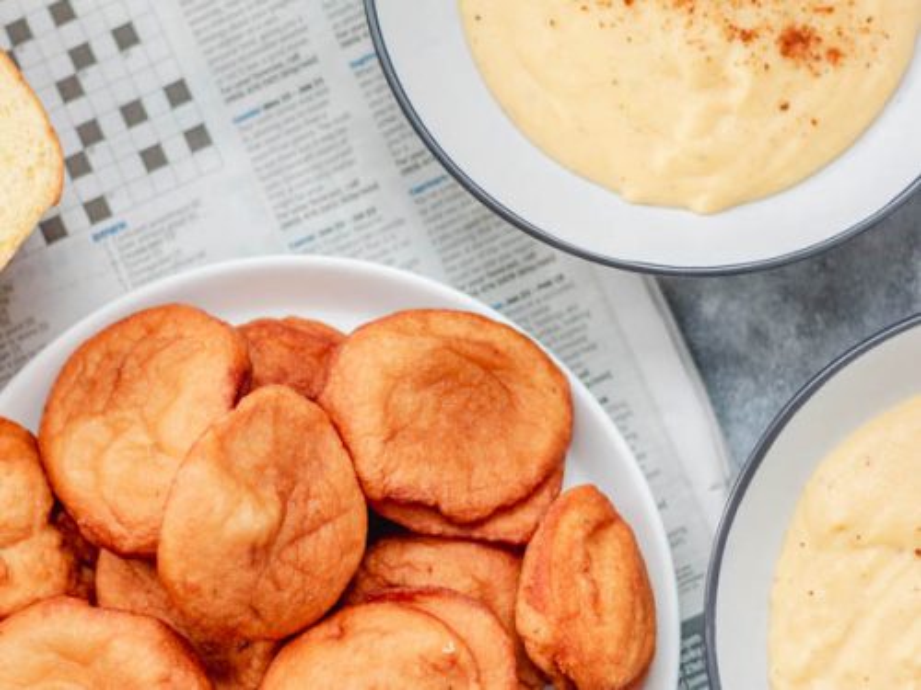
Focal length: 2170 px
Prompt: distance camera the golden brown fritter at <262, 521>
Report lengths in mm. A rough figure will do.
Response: 597 mm

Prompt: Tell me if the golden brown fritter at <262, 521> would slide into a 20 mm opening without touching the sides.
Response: no

